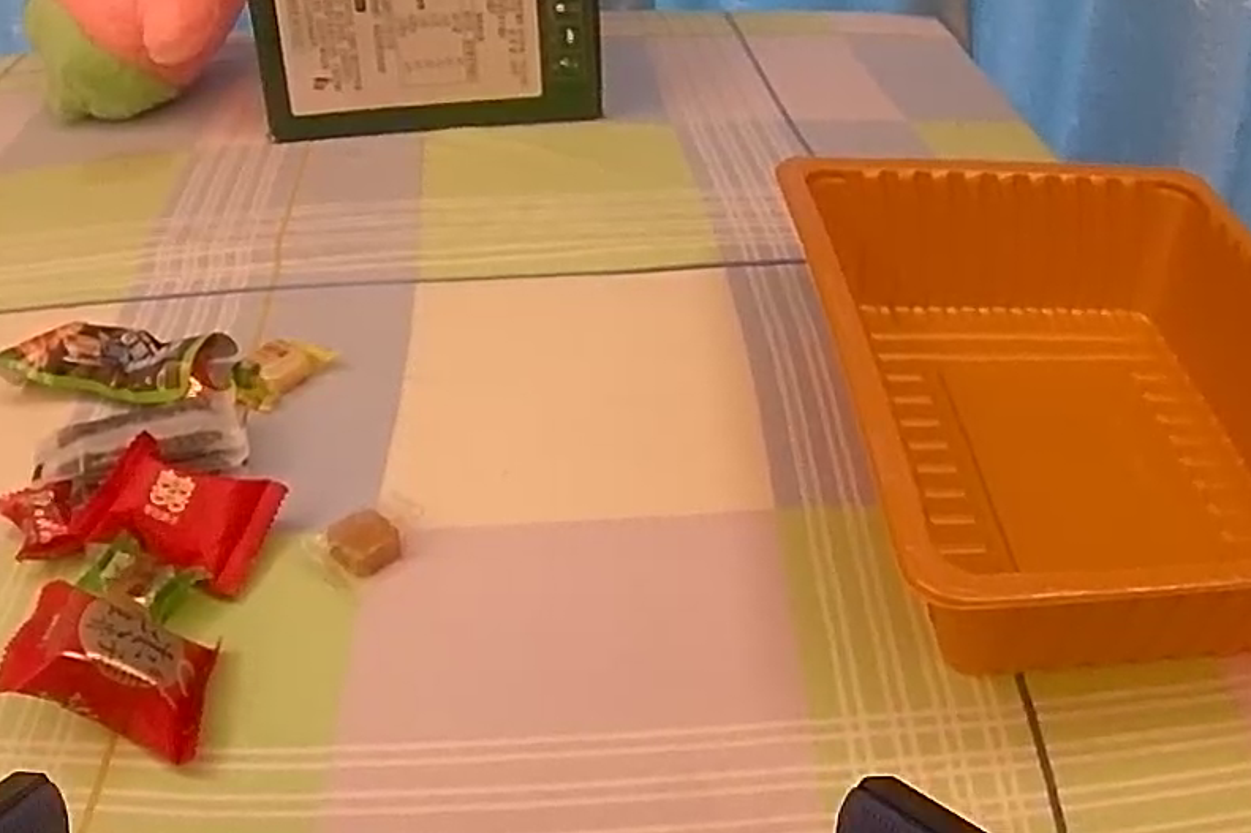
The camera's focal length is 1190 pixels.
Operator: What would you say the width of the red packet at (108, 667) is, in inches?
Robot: 1.5
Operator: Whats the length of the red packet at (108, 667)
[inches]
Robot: 2.5
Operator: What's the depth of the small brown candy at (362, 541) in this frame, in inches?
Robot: 16.1
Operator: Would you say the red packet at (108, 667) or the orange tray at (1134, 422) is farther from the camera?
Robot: orange tray
